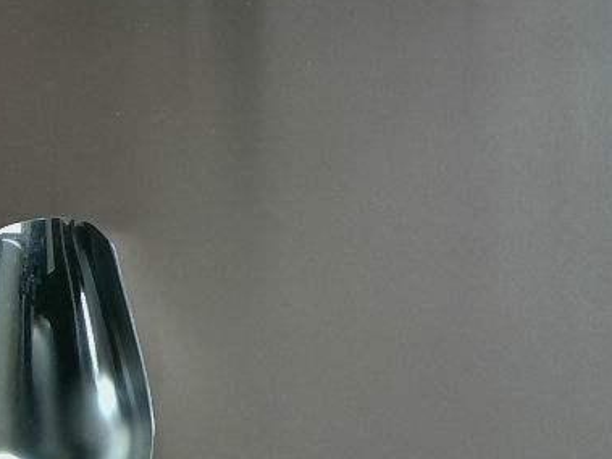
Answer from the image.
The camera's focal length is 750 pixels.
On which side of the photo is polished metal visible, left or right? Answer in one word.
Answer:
Left
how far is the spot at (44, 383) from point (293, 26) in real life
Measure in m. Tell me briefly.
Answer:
About 0.206 m, straight-line.
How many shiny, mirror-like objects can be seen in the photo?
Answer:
There is one shiny, mirror-like object.
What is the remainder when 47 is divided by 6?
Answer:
Five
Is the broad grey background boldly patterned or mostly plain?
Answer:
Mostly plain
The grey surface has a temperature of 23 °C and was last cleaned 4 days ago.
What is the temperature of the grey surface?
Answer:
23 °C
